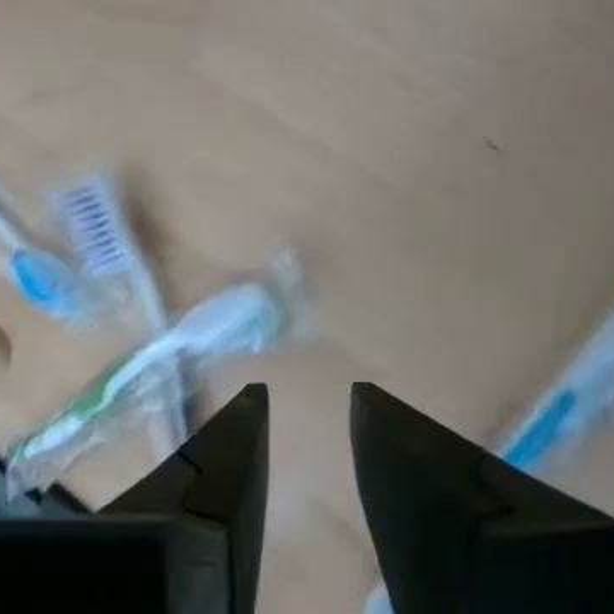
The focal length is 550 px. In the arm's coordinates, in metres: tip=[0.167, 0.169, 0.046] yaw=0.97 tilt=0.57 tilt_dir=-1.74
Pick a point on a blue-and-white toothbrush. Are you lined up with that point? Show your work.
Blue-and-white toothbrush: pixel (48, 282)
Going straight down, the gripper lands at: (381, 300)
Error right in the picture ≈ -0.107 m
Error up in the picture ≈ -0.019 m, after correcting for the viewing angle (in raw pixels, the point is above the landing spot)
Picture right, in the arm's axes = (cos(yaw), sin(yaw)) = (cos(0.97), sin(0.97)) = (0.565, 0.825)
Picture up, in the arm's axes = (-sin(yaw), cos(yaw)) = (-0.825, 0.565)
Move = error right · picture right + error up · picture up = -0.107 · (0.565, 0.825) + (-0.019) · (-0.825, 0.565) = (-0.045, -0.099) m
Target = tip + move = (0.167, 0.169) + (-0.045, -0.099) = (0.122, 0.070) m
Length of the move = √((-0.045)² + (-0.099)²) = 0.109 m
Lined up (within 0.02 m)? 0.109 ≥ 0.02, so no
